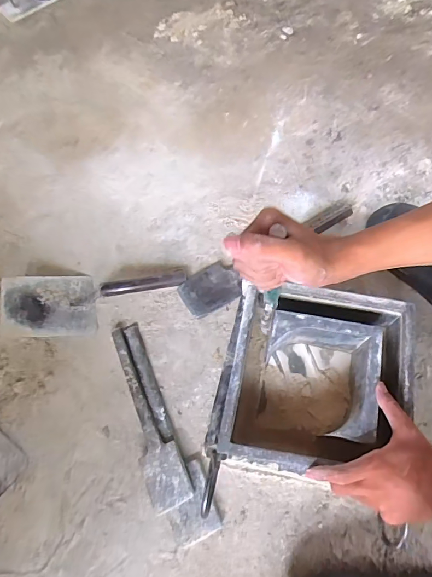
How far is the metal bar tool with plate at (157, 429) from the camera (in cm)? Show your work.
Edge pixels: (129, 325), (175, 507)
Actual size ~ 28.1 cm
Apparent size = sqrt((175 - 129)**2 + (507 - 325)**2) = 188 px
Focal length ~ 390 px
Distance = focal length * actual size / apparent size = 390 * 28.1 / 188 = 58.3 cm
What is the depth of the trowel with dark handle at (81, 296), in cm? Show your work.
Edge pixels: (0, 288), (185, 280)
Actual size ~ 30.6 cm
Apparent size = sqrt((185 - 0)**2 + (288 - 280)**2) = 185 px
Distance = focal length * actual size / apparent size = 390 * 30.6 / 185 = 64.5 cm
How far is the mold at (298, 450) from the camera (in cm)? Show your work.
Edge pixels: (410, 304), (204, 515)
Actual size ~ 40.5 cm
Apparent size = sqrt((410 - 204)**2 + (515 - 304)**2) = 295 px
Distance = focal length * actual size / apparent size = 390 * 40.5 / 295 = 53.5 cm
